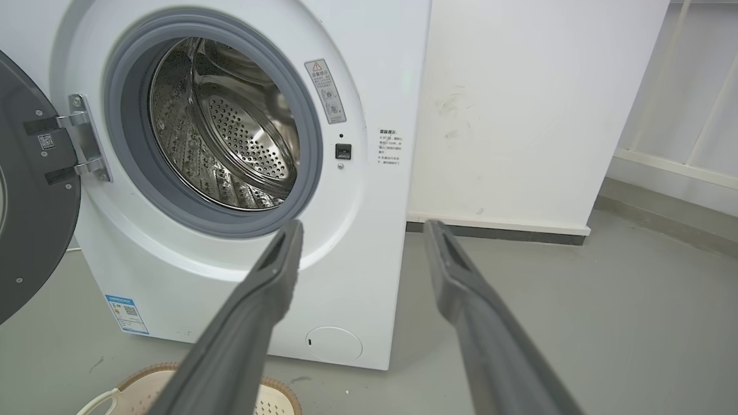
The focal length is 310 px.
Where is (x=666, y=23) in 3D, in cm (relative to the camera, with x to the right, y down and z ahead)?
(107.3, -66.3, 109.7)

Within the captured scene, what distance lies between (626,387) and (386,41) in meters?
0.836

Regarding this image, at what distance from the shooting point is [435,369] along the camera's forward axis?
67.7 centimetres

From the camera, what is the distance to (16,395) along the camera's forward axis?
551 mm

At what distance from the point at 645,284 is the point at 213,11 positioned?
4.209 feet

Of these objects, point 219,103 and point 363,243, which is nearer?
point 363,243

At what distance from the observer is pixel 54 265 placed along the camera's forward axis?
0.450 m

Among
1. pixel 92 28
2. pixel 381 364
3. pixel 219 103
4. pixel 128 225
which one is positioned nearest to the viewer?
pixel 92 28

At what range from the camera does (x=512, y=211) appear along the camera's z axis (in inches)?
42.56

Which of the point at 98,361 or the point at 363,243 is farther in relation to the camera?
the point at 98,361

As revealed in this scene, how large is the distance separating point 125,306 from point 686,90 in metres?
1.896

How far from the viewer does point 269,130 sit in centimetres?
82.5

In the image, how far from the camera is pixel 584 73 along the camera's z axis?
87.3 centimetres

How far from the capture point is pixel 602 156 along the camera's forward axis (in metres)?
0.975

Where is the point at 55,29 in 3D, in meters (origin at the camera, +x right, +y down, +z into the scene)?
(-0.424, -0.241, 0.384)

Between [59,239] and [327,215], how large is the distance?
0.416m

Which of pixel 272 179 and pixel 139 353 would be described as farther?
pixel 272 179

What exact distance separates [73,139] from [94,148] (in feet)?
0.098

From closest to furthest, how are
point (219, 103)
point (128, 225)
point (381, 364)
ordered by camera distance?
point (128, 225) < point (381, 364) < point (219, 103)

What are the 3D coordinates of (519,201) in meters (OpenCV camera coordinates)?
(0.505, -0.022, 1.064)

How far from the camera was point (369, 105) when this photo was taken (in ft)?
1.278

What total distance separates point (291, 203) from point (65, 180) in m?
0.344

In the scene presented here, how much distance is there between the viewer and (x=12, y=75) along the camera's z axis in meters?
0.359
